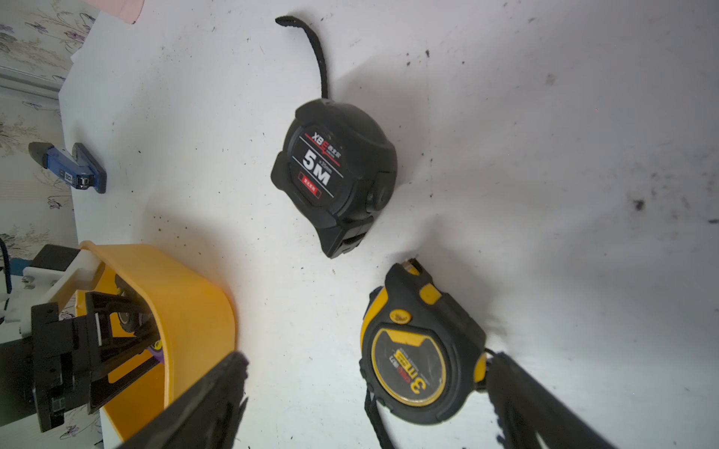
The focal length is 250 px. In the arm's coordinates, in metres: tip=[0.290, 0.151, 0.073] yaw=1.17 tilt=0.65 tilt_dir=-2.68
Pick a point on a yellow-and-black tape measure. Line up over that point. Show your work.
Yellow-and-black tape measure: at (420, 350)
Going straight down, the gripper lands at: (398, 328)
Gap right in the image ≈ 0.012 m
Gap up in the image ≈ -0.007 m
Image right, in the arm's axes = (cos(yaw), sin(yaw)) = (cos(1.17), sin(1.17)) = (0.390, 0.921)
Image up, in the arm's axes = (-sin(yaw), cos(yaw)) = (-0.921, 0.390)
Move = gap right × image right + gap up × image up = 0.012 × (0.390, 0.921) + (-0.007) × (-0.921, 0.390) = (0.011, 0.008) m
Target = tip + move = (0.290, 0.151) + (0.011, 0.008) = (0.301, 0.159) m
Distance to move = √(0.011² + 0.008²) = 0.014 m
Lined up before moving (within 0.02 m)? 0.014 < 0.02, so yes
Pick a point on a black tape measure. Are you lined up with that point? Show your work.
Black tape measure: at (334, 175)
Going straight down, the gripper lands at: (398, 328)
Gap right in the image ≈ -0.033 m
Gap up in the image ≈ 0.072 m
Image right, in the arm's axes = (cos(yaw), sin(yaw)) = (cos(1.17), sin(1.17)) = (0.390, 0.921)
Image up, in the arm's axes = (-sin(yaw), cos(yaw)) = (-0.921, 0.390)
Move = gap right × image right + gap up × image up = -0.033 × (0.390, 0.921) + 0.072 × (-0.921, 0.390) = (-0.079, -0.002) m
Target = tip + move = (0.290, 0.151) + (-0.079, -0.002) = (0.211, 0.149) m
Distance to move = √((-0.079)² + (-0.002)²) = 0.079 m
Lined up (within 0.02 m)? 0.079 ≥ 0.02, so no
